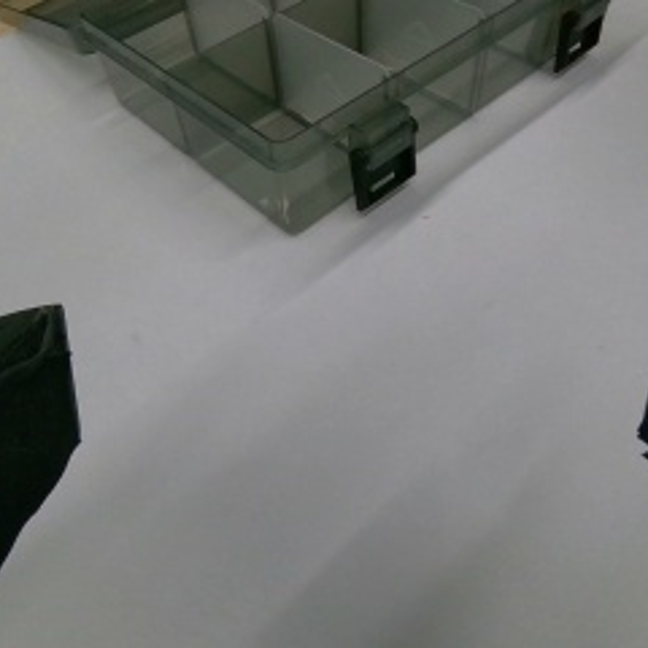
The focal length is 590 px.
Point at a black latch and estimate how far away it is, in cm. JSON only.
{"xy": [384, 144], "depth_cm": 19.4}
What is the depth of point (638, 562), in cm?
13.7
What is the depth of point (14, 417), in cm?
7.4
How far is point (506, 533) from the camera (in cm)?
14.4
